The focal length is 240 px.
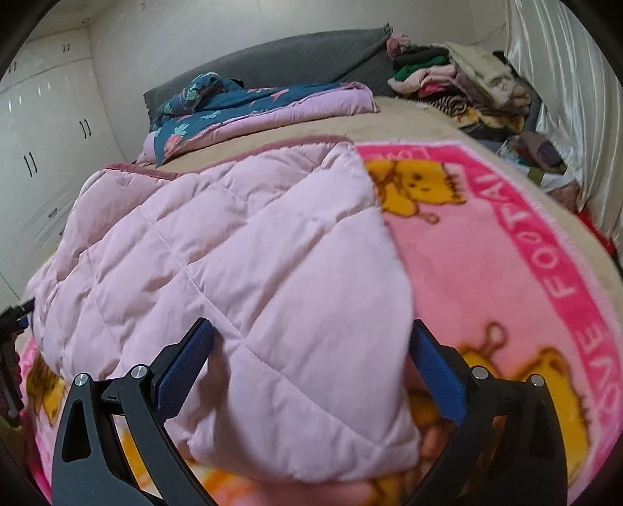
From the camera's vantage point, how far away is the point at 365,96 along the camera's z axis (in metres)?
0.90

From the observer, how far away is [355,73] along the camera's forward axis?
1.33 m

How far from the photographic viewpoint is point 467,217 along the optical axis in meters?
0.26

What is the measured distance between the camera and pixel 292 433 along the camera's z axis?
81mm

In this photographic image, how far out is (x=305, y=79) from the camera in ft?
4.57

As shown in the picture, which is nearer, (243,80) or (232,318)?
(232,318)

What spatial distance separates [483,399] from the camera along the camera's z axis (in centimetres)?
4.8

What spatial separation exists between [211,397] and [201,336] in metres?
0.03

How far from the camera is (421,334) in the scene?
0.10 meters

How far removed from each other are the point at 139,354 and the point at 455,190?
0.40 m

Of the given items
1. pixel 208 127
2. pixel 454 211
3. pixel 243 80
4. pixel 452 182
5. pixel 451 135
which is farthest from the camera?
pixel 243 80

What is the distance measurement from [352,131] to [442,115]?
2.518 ft

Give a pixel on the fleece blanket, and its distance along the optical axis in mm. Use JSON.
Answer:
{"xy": [487, 273], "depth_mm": 189}

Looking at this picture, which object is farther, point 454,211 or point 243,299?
point 454,211

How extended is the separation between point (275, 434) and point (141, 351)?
86mm

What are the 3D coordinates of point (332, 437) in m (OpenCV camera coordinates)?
(0.009, 0.076, 0.078)

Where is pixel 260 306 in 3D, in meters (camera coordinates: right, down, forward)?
(-0.025, 0.026, 0.116)

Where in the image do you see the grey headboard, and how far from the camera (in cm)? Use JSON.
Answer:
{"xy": [296, 55], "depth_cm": 129.9}

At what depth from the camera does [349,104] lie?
35.45 inches
